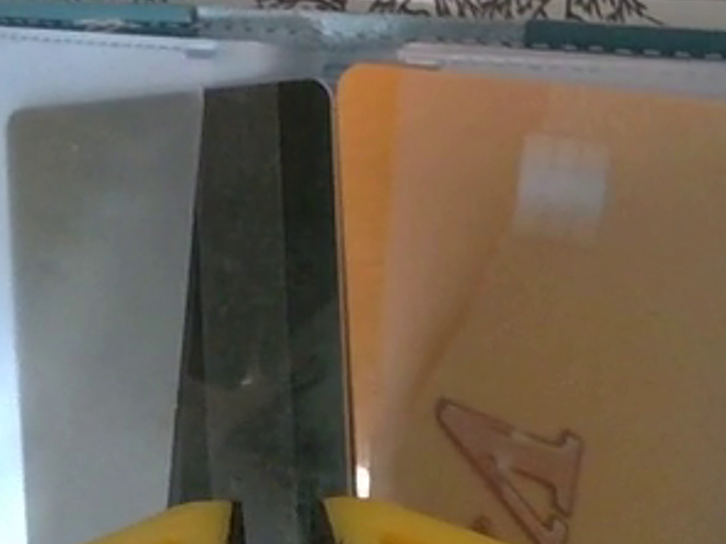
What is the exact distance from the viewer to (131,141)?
0.12 meters

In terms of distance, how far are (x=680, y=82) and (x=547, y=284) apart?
0.02m

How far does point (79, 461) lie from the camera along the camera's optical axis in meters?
0.14

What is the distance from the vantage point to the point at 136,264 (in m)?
0.13

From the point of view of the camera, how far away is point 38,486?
139mm

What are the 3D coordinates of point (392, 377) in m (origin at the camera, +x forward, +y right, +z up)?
(0.107, 0.003, -0.011)

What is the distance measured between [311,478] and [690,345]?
4.3 cm

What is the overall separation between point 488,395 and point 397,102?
0.106ft

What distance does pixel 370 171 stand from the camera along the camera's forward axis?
105 mm

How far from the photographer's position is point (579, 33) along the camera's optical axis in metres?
0.11

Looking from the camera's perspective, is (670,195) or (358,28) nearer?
(670,195)

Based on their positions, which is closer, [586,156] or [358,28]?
[586,156]

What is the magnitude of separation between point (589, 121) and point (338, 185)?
28mm

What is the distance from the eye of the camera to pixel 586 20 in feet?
0.36

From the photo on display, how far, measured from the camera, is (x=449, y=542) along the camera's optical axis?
3.23 inches

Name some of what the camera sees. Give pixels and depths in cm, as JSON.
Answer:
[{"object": "tan card", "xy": [631, 326], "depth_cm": 9.8}, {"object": "card holder", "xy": [582, 40], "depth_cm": 11.2}, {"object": "thin dark credit card", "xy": [262, 301], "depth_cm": 11.3}]

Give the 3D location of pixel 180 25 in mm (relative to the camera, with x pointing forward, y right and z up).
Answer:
(126, -25, 33)
